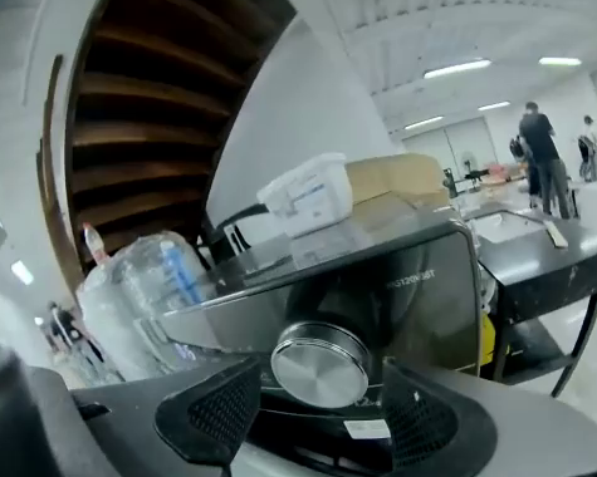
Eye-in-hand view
Pixel [292, 116] is at a depth of 1.39 m.
Pixel [255, 373] is at a depth of 0.08 m.
Pixel [293, 92] is at a depth of 1.33 m.
